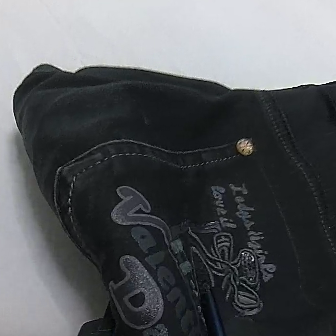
Let me know the depth of the point at x=3, y=310. Tell me briefly.
Roughly 123 millimeters.
I need the actual distance from the point at x=60, y=189 to the point at x=3, y=310, not the on-screen one. Tell me briefly.
Close to 76 millimeters.
What's the range from the camera to the point at x=194, y=70? Tell me briefly.
Close to 249 millimeters.
Tell me the distance between the camera and the point at x=149, y=305. Tell me briefly.
Maybe 87 millimeters.
So how far away from us is the point at x=60, y=189 in this picture? Tell me briefly.
Close to 111 millimeters.
How far back from the point at x=147, y=249 is the point at x=90, y=139 along the optical axis? Tell me briefly.
Roughly 25 millimeters.
The point at x=194, y=70 to the point at x=32, y=35, how far? Tell me briefly.
Roughly 148 millimeters in a straight line.
